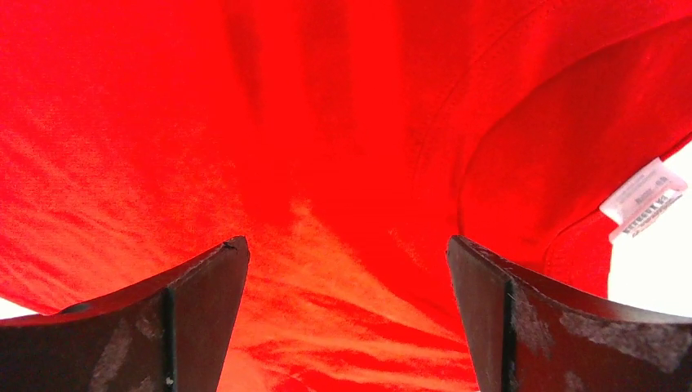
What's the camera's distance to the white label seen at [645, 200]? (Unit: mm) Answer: It's 142 mm away.
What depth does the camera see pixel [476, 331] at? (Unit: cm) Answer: About 11.7 cm.
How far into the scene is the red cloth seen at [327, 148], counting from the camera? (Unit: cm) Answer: I'd say 16.2 cm.
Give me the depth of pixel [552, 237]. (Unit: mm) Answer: It's about 160 mm away.
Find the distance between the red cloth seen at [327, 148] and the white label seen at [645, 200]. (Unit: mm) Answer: The distance is about 134 mm.
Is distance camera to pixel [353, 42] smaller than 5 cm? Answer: No
